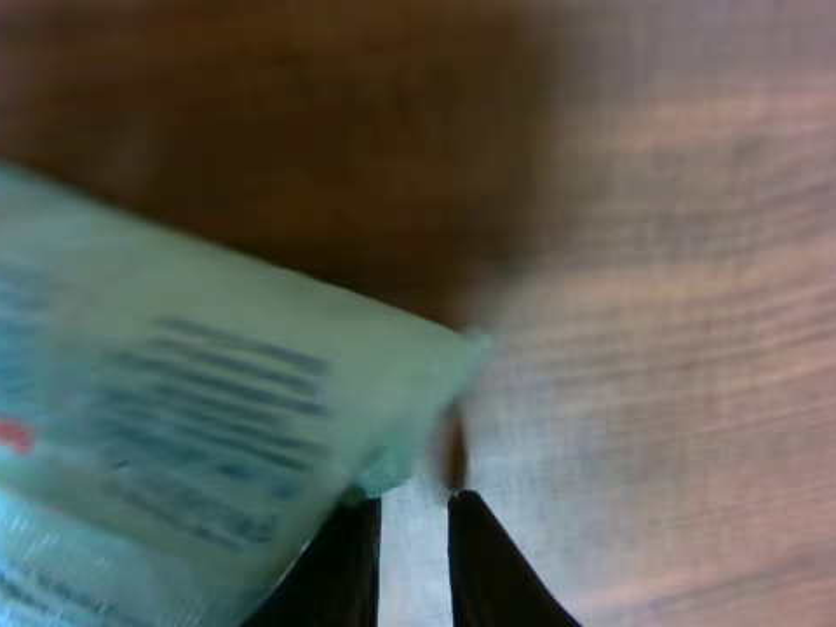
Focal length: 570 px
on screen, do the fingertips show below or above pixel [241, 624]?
Above.
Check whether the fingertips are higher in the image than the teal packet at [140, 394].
No.
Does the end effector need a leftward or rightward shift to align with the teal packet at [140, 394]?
Left.
